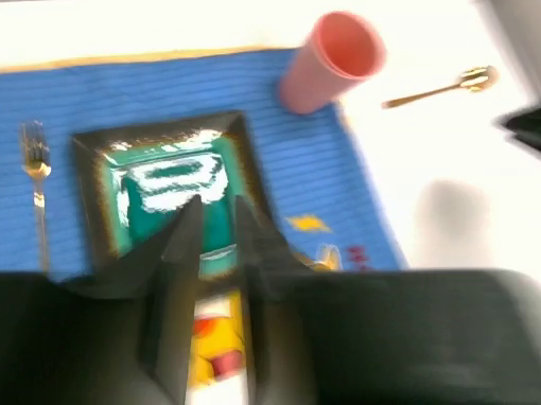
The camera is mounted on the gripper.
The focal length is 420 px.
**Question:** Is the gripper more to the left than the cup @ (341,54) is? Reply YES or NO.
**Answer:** YES

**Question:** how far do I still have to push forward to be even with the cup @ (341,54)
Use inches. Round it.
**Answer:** 13in

